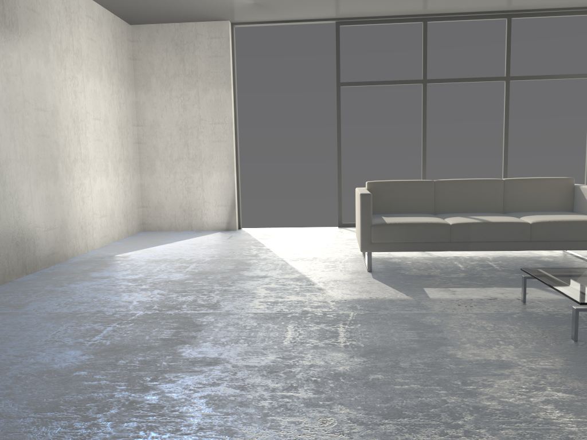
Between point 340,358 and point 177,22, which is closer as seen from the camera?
point 340,358

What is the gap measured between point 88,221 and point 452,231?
3.41 metres

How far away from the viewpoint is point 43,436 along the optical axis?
5.26 ft

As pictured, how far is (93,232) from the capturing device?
16.7ft

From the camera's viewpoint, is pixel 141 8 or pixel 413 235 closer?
pixel 413 235

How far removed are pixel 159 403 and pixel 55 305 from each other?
5.34 ft

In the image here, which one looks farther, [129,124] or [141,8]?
[129,124]

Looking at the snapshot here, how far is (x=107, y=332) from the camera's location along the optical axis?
259 centimetres

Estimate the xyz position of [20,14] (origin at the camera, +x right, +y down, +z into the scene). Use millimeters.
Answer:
(-2116, -1599, 3945)

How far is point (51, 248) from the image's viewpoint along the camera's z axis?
433 cm

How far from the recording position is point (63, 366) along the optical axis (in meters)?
2.16

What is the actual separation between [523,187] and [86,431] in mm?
3773

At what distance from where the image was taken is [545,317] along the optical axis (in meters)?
2.66

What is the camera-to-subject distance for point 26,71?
4.00m

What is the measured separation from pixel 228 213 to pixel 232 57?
74.7 inches

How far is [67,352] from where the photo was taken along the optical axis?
7.61 feet

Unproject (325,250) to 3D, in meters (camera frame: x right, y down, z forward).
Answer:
(0.30, 0.28, 4.79)

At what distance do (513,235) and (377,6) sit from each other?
10.4ft

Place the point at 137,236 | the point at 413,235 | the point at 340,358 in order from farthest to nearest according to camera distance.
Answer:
1. the point at 137,236
2. the point at 413,235
3. the point at 340,358

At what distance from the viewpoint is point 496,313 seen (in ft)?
9.01

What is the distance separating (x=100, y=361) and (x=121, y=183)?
387cm

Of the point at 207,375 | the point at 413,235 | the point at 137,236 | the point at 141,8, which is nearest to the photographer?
the point at 207,375

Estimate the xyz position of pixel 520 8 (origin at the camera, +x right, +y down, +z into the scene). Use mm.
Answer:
(2577, -2401, 5763)
